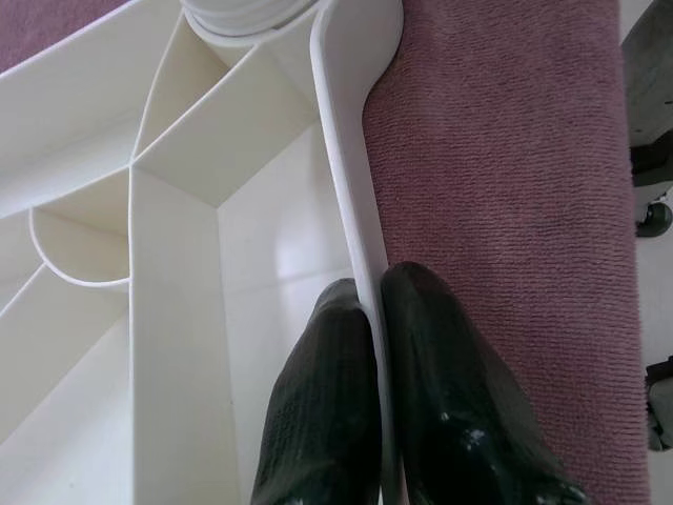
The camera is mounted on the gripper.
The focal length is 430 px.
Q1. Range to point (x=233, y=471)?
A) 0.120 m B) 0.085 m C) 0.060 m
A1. A

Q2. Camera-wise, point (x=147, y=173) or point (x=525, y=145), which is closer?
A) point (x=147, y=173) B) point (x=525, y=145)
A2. B

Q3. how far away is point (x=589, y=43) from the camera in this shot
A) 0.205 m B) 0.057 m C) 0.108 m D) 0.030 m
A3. C

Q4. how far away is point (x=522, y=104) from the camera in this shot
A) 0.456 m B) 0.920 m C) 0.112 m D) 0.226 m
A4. C

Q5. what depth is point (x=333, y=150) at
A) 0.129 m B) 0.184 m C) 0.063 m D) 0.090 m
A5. D

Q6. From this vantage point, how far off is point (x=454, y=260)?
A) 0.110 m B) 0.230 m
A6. A

